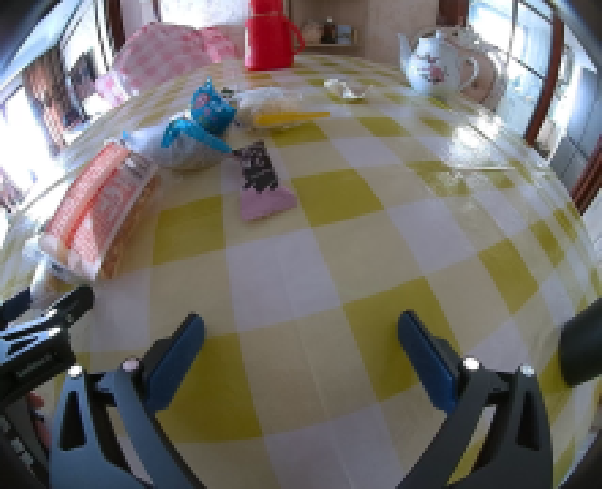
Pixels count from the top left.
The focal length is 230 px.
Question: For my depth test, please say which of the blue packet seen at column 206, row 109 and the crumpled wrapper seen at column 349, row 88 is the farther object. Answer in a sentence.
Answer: The more distant is the crumpled wrapper.

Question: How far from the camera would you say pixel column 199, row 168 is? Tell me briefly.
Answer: Around 19.3 centimetres.

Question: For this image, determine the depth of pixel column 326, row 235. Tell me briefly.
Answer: Somewhere near 14.7 centimetres.

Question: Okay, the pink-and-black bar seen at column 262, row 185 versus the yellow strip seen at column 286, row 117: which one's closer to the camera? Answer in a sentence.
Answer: The pink-and-black bar is closest.

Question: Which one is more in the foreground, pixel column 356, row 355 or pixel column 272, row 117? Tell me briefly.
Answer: Should be pixel column 356, row 355.

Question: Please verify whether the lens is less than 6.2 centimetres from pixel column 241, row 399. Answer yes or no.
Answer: no

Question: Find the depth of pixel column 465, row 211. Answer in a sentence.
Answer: That's 16.2 centimetres.

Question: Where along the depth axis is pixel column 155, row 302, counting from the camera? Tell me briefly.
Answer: Maybe 12.0 centimetres.

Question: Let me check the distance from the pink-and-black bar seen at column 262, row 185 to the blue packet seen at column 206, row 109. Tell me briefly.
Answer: Roughly 11.5 centimetres.

